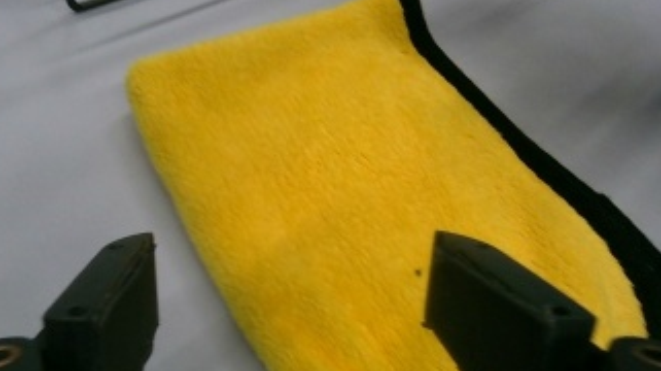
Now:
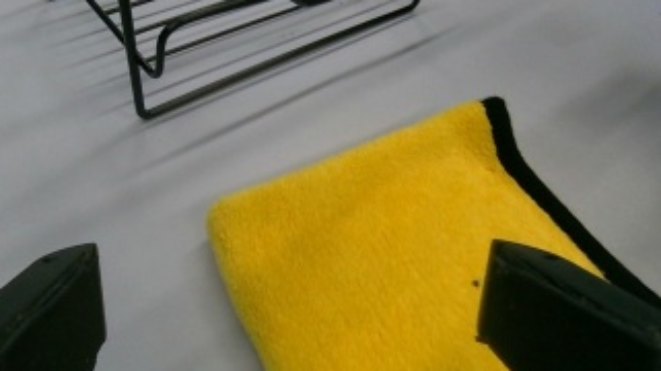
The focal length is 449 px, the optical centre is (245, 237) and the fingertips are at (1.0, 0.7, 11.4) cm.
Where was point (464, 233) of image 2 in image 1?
[373, 100]
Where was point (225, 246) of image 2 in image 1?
[140, 100]
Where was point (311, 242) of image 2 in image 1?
[224, 100]
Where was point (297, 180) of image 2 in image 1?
[211, 44]
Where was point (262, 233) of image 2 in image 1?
[176, 90]
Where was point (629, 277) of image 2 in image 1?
[528, 144]
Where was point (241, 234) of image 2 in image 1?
[155, 89]
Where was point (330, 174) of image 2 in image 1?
[243, 41]
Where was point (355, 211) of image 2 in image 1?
[268, 76]
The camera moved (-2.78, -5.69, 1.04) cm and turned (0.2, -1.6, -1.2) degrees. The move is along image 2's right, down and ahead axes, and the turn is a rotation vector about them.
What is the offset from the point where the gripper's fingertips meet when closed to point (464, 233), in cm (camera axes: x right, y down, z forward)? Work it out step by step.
Match in image 1: (373, 100)
Lens distortion: small
Without the rotation = (373, 100) rotated by (-0.2, 1.6, 1.2) degrees = (389, 103)
Parallax in y = 103 − 233 = -130 px
Pixels from centre = 103 − 237 = -134 px
Depth = (focal length × move down − pixels from centre × move ahead) / parallax = (449 × (-5.69) − (-134) × 1.04) / (-130) = (-2554.81 − (-139.36)) / (-130) = -2415.45 / (-130) = 18.6 cm
Right of the camera = (x − centre x) × depth / focal length = (464 − 245) × 18.6 / 449 = 9.1 cm
Down from the camera = (y − centre y) × depth / focal length = (233 − 237) × 18.6 / 449 = -0.2 cm
From the fingertips = (right, down, depth) − fingertips = (9.1, -0.2, 18.6) − (1.0, 0.7, 11.4) = (8.1, -0.9, 7.2) cm
Between the fingers? no
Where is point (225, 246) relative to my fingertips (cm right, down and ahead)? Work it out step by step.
Match in image 1: (140, 100)
Lens distortion: small
Without the rotation = (140, 100) rotated by (-0.2, 1.6, 1.2) degrees = (156, 101)
Parallax in y = 101 − 246 = -145 px
Pixels from centre = 101 − 237 = -136 px
Depth = (focal length × move down − pixels from centre × move ahead) / parallax = (449 × (-5.69) − (-136) × 1.04) / (-145) = (-2554.81 − (-141.44)) / (-145) = -2413.37 / (-145) = 16.6 cm
Right of the camera = (x − centre x) × depth / focal length = (225 − 245) × 16.6 / 449 = -0.7 cm
Down from the camera = (y − centre y) × depth / focal length = (246 − 237) × 16.6 / 449 = 0.3 cm
From the fingertips = (right, down, depth) − fingertips = (-0.7, 0.3, 16.6) − (1.0, 0.7, 11.4) = (-1.7, -0.4, 5.2) cm
Between the fingers? no
